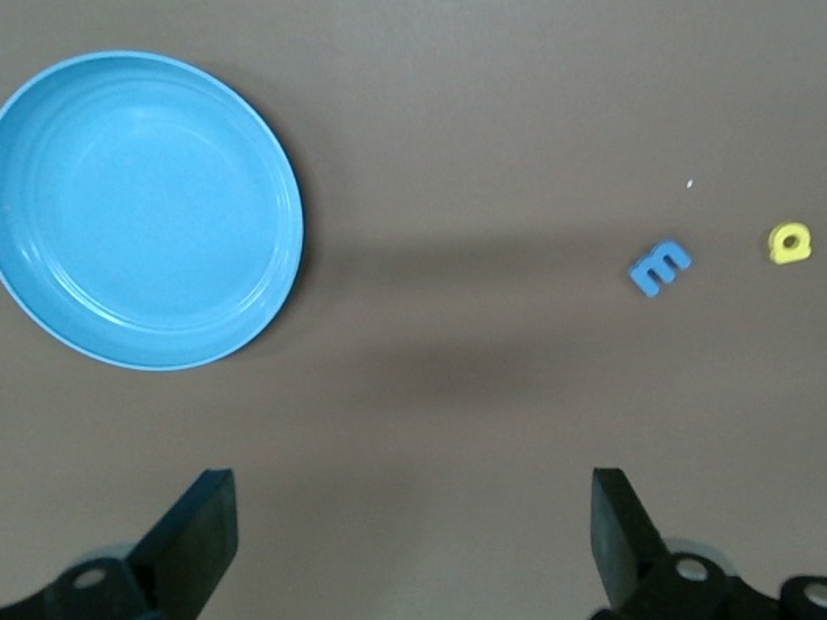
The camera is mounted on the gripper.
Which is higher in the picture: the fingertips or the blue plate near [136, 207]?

In the picture, the blue plate near [136, 207] appears higher than the fingertips.

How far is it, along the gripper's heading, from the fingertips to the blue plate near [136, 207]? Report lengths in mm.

Close to 226 millimeters.

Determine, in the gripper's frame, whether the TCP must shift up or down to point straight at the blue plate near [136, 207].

Go up.

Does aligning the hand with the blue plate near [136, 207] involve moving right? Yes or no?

No.

